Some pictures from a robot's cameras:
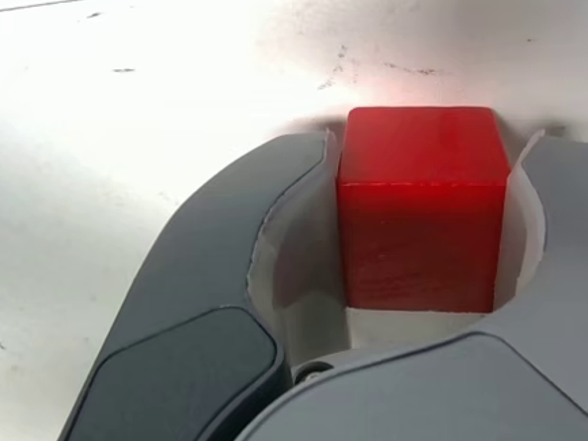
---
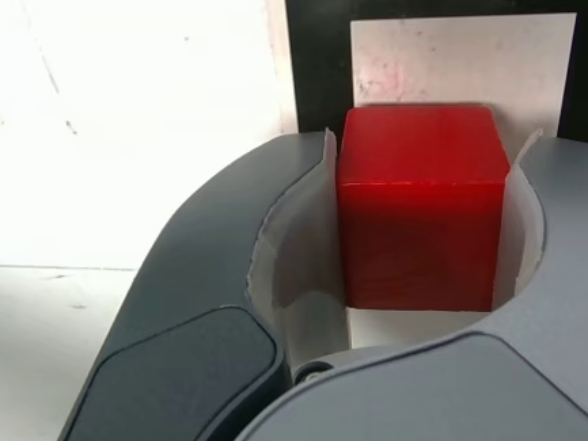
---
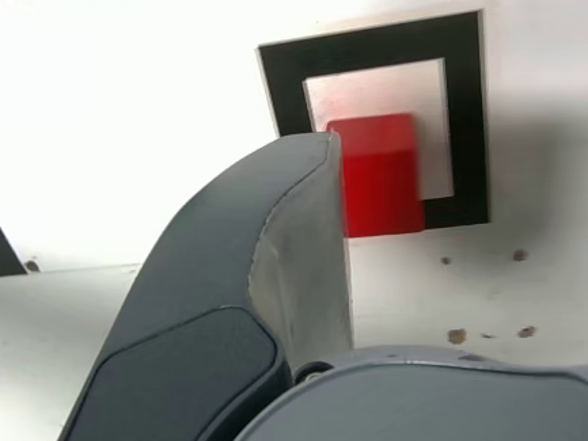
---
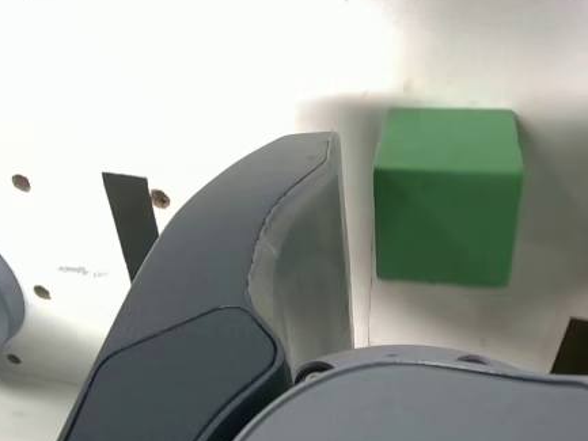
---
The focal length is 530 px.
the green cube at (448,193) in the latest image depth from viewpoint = 13 cm
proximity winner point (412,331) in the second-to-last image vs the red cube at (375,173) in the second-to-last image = the red cube at (375,173) in the second-to-last image
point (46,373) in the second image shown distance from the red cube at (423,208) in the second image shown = 22 cm
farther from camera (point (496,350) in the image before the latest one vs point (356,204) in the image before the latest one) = point (496,350) in the image before the latest one
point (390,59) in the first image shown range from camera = 14 cm
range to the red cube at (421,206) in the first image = 11 cm
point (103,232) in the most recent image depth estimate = 24 cm
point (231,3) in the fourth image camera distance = 16 cm
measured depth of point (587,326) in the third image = 29 cm
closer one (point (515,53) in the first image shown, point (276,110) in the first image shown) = point (515,53) in the first image shown
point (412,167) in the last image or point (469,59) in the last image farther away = point (469,59) in the last image
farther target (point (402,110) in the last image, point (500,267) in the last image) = point (402,110) in the last image
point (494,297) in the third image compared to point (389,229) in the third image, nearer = point (389,229) in the third image
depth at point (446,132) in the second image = 13 cm
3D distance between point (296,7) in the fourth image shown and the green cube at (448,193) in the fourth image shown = 8 cm
